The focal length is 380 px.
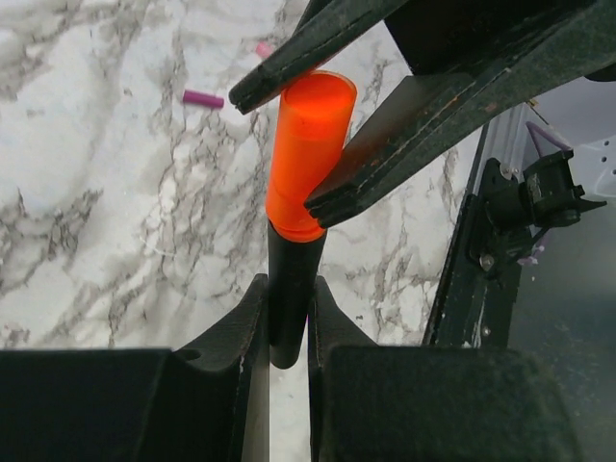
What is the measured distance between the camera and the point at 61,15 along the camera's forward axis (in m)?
0.347

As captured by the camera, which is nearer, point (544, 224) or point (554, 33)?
point (554, 33)

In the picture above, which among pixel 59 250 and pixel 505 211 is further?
pixel 505 211

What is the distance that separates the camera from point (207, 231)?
0.361m

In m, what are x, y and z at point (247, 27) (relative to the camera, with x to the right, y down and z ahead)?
(-0.076, -0.250, 0.449)

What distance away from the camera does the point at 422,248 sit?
49.5cm

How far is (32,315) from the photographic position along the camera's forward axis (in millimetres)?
279

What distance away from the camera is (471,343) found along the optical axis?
1.620 ft

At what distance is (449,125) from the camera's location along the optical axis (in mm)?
78

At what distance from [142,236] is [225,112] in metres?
0.162

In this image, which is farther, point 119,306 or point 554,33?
point 119,306

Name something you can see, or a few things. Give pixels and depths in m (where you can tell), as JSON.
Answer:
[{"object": "black marker", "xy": [291, 279], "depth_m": 0.117}, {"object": "orange cap", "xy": [308, 144], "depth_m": 0.084}, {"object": "pink cap", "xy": [262, 49]}]

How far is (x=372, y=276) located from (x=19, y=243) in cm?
33.8

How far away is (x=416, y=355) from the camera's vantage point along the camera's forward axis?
36 millimetres

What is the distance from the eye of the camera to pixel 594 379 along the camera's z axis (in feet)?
1.978

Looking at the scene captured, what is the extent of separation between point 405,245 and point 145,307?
0.311 m

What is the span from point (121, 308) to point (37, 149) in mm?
149

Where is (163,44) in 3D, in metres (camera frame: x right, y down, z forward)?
(-0.154, -0.199, 0.389)
